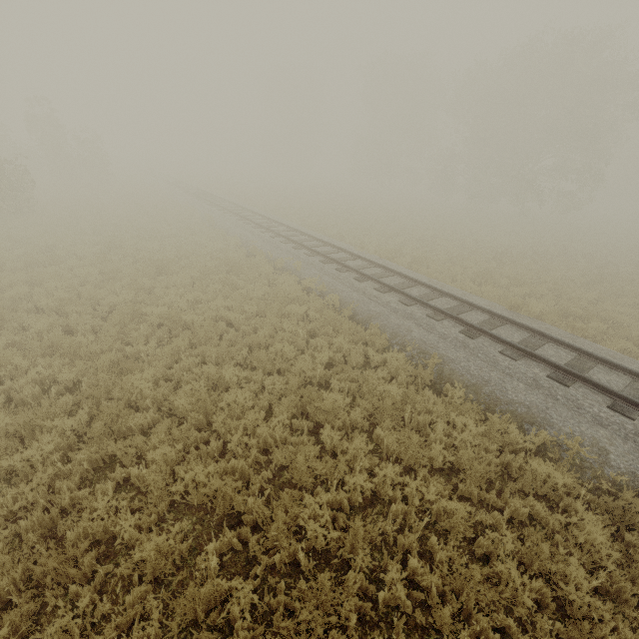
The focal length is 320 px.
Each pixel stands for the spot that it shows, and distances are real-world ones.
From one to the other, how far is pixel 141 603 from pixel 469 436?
567 cm

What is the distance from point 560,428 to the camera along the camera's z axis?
21.6 ft

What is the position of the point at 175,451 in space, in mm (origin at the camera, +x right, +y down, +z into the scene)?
(-2452, 2248, 5430)

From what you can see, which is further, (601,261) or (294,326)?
(601,261)

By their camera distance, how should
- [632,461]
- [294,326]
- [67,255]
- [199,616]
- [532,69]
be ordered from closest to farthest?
[199,616], [632,461], [294,326], [67,255], [532,69]

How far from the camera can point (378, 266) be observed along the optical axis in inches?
568

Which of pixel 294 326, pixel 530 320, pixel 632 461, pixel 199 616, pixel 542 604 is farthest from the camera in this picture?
pixel 530 320

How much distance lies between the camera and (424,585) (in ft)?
13.8

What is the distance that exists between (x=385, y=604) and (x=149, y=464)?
4253 mm

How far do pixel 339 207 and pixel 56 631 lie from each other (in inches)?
1287

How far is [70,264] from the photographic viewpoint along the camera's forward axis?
41.1 feet

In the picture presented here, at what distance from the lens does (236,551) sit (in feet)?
14.9

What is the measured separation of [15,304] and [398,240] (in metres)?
18.4

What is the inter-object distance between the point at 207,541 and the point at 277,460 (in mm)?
1623

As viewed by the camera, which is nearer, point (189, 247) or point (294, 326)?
point (294, 326)

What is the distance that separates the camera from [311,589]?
12.5 feet

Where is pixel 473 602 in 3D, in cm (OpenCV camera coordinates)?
(190, 348, 393)

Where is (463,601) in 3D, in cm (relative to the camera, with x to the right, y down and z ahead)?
(190, 371, 420)

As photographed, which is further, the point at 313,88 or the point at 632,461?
the point at 313,88

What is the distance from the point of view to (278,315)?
10.6 m

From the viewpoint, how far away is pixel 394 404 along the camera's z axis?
282 inches

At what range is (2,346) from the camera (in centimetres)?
777
